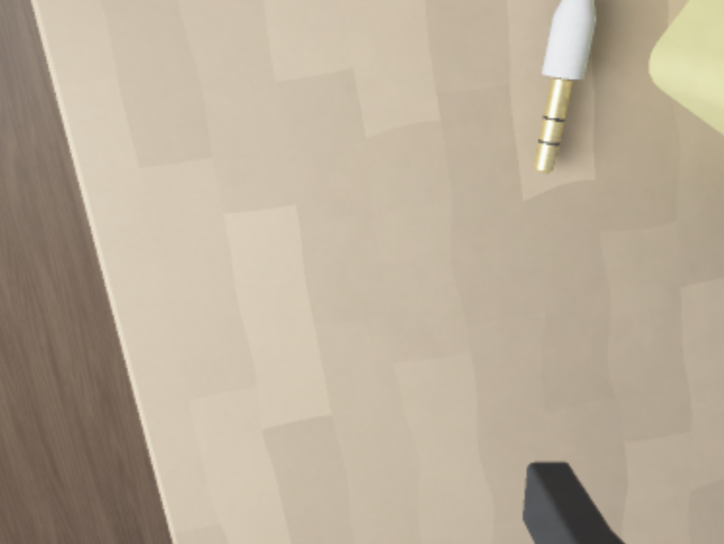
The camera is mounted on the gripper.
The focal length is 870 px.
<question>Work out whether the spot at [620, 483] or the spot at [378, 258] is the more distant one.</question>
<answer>the spot at [620, 483]</answer>
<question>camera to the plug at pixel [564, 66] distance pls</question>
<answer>26.4 cm</answer>
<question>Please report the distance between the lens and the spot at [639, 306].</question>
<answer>31.0 cm</answer>
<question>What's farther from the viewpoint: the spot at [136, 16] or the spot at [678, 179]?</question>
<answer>the spot at [678, 179]</answer>
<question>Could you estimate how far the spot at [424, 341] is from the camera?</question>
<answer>30.3 cm</answer>
